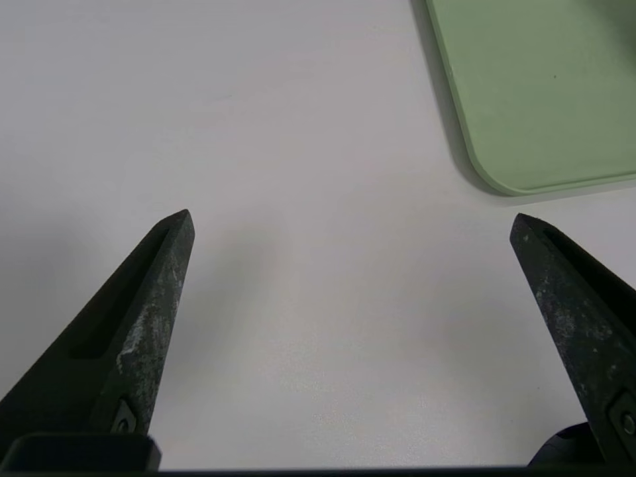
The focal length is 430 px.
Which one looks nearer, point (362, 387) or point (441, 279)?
point (362, 387)

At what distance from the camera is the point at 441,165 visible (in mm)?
275

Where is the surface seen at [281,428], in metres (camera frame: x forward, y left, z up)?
(0.226, 0.019, -0.101)

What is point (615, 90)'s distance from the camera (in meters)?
0.307

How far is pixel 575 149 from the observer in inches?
11.43

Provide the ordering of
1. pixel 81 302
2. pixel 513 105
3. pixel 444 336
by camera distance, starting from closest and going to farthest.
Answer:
pixel 81 302, pixel 444 336, pixel 513 105

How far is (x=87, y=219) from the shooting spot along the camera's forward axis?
0.237 metres

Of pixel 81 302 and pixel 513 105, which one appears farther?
pixel 513 105

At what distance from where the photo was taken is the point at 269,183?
25.6 cm

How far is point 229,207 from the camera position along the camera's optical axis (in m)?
0.250

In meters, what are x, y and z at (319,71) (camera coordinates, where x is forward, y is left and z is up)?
(0.279, -0.001, 0.109)

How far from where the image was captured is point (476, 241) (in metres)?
0.267

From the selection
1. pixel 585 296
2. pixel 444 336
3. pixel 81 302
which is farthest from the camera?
pixel 444 336

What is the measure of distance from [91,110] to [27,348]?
0.137 metres

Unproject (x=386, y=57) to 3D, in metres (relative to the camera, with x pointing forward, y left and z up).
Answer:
(0.289, -0.046, 0.122)

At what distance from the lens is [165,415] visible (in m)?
0.220

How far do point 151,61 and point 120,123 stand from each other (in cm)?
4.6

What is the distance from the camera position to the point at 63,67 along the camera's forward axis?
0.256m

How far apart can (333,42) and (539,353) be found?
0.780 ft

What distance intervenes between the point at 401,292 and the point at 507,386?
0.083 metres

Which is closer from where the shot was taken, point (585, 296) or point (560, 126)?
point (585, 296)

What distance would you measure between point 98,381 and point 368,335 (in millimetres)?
190

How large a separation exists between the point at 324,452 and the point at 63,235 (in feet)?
0.603
